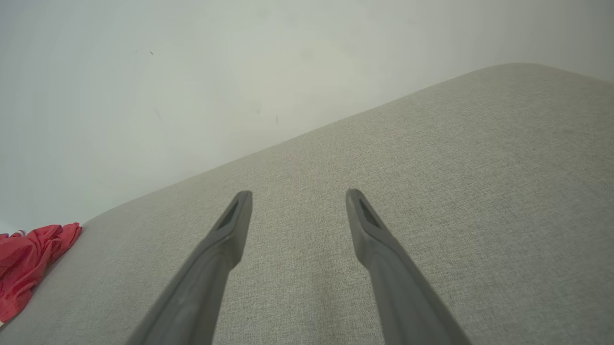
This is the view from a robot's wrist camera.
Prompt: Distance of point <261, 287> from the lens?
A) 100mm B) 208mm
Response: B

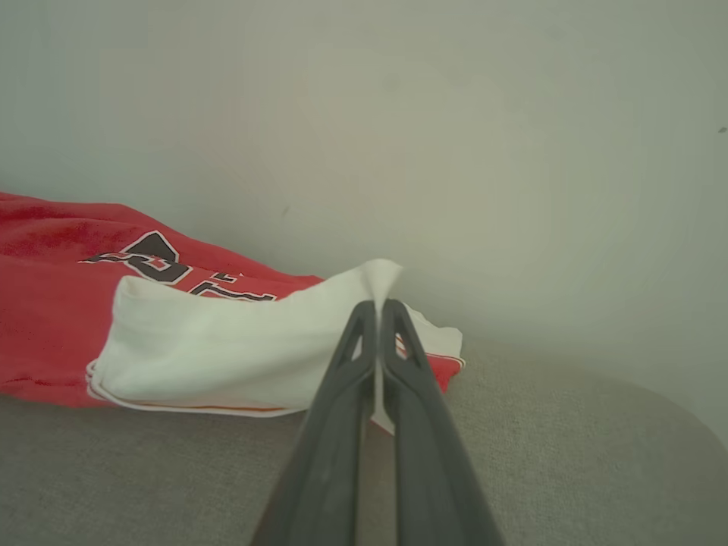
Prompt: Distance of point <553, 319> from the lens?
A) 441mm B) 1374mm C) 940mm D) 644mm
Response: A

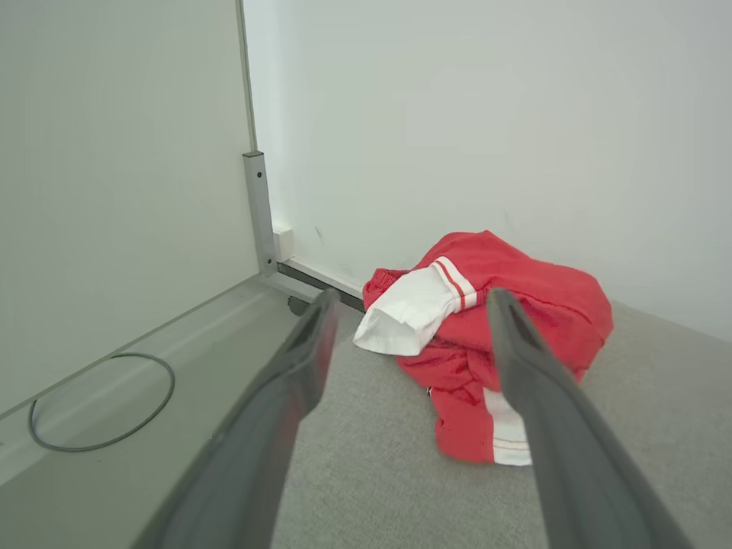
Prompt: Distance of point <560, 175> from the lens?
A) 78mm B) 577mm C) 296mm D) 152mm
Response: B

